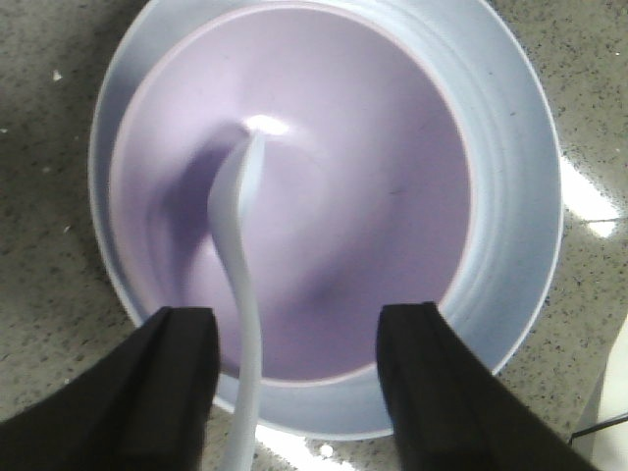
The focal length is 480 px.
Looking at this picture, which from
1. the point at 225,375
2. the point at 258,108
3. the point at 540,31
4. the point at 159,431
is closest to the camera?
the point at 159,431

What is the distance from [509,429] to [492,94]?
226mm

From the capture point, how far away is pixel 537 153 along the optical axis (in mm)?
256

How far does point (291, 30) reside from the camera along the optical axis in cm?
19.4

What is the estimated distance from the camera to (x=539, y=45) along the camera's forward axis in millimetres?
297

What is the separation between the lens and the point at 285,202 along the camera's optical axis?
0.758 feet

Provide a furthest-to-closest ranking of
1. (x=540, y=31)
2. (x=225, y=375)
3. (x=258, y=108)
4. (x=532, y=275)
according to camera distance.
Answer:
(x=540, y=31) → (x=532, y=275) → (x=258, y=108) → (x=225, y=375)

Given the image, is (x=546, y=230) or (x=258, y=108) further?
(x=546, y=230)

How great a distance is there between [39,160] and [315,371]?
14.3 centimetres

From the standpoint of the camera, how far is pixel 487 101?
0.262 meters

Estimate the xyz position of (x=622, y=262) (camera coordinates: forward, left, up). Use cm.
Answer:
(30.1, -19.7, -2.8)

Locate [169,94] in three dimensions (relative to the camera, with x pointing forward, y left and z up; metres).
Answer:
(0.178, 0.049, 0.045)

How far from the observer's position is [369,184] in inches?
8.83

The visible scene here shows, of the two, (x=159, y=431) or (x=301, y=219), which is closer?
(x=159, y=431)

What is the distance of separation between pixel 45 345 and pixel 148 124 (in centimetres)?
10.3

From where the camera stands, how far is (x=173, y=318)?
109 millimetres

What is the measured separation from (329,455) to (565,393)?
14.4 cm

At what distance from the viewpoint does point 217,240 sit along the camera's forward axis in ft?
0.568

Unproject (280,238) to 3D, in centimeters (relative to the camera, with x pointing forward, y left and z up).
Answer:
(22.8, 1.0, -1.0)

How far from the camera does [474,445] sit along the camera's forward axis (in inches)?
2.64

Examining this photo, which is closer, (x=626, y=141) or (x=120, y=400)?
(x=120, y=400)

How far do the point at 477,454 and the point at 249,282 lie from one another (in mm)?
105

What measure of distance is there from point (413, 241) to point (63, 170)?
0.496 ft
